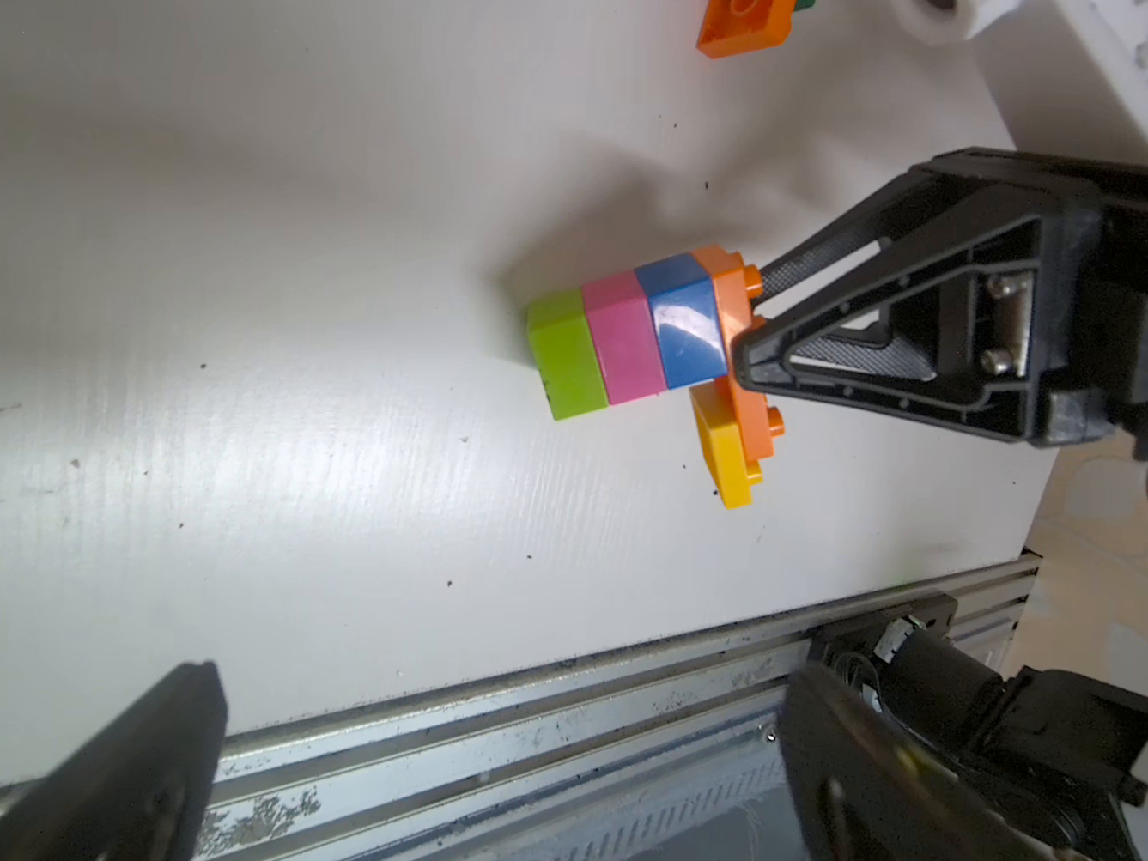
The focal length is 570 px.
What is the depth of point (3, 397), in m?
0.140
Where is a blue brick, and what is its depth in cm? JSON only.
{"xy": [678, 287], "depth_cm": 18.2}
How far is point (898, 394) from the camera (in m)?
0.175
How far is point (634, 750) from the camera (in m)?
0.305
